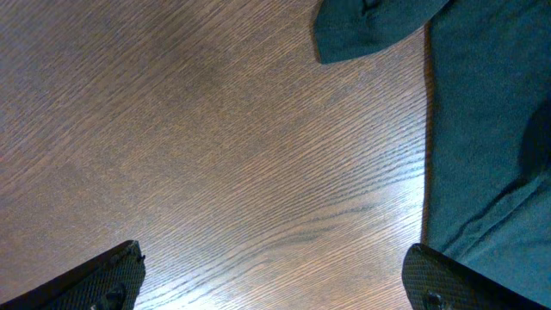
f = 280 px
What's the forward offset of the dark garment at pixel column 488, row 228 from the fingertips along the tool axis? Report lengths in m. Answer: It's 0.101 meters.
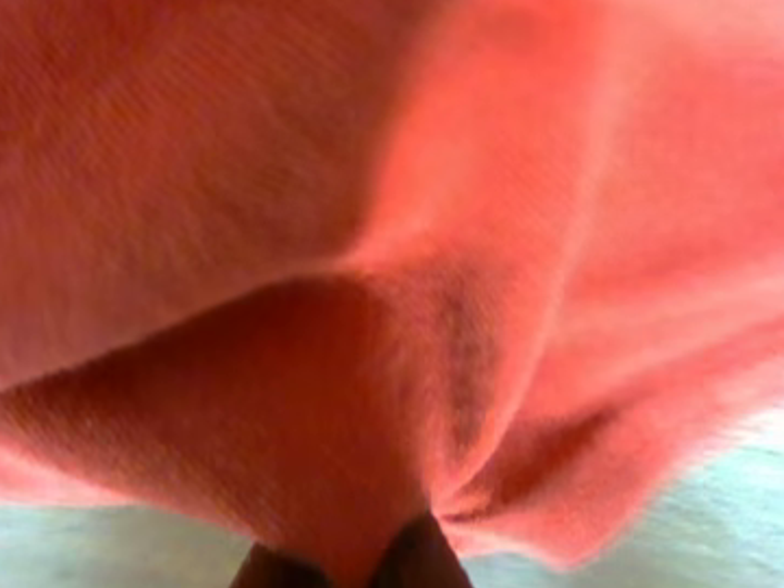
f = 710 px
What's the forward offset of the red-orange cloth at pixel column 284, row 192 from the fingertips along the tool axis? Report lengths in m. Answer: It's 0.007 meters.
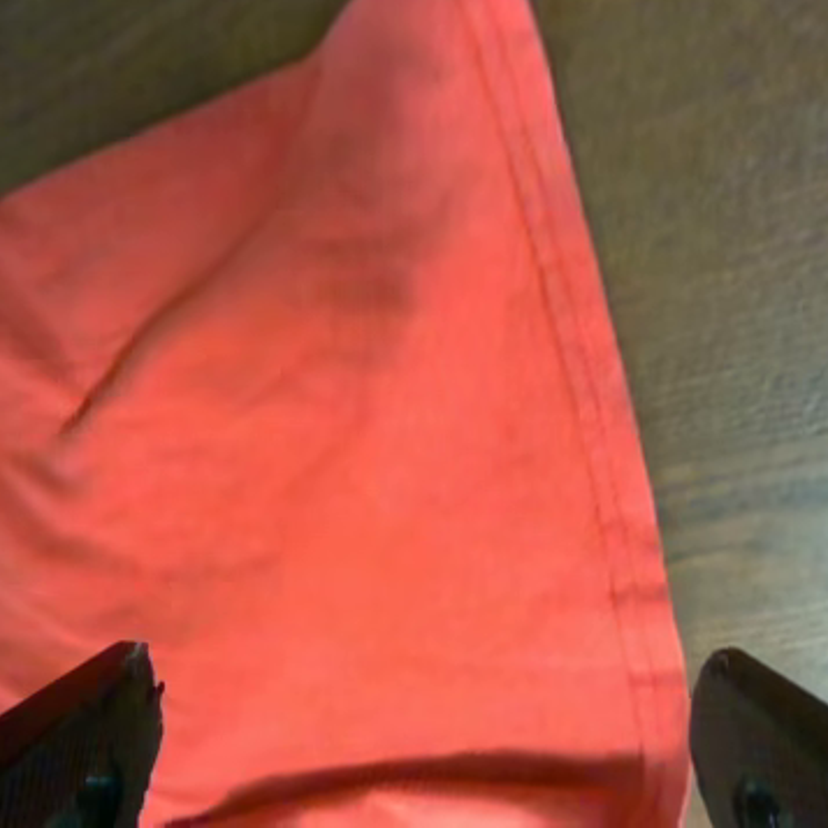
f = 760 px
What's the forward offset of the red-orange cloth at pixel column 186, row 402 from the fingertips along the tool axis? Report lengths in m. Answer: It's 0.131 meters.
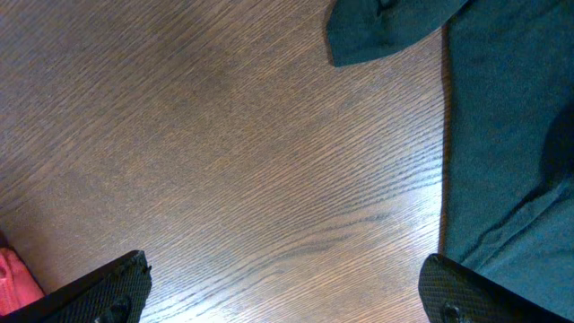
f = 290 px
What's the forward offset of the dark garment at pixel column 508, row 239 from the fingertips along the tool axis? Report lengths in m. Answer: It's 0.101 meters.
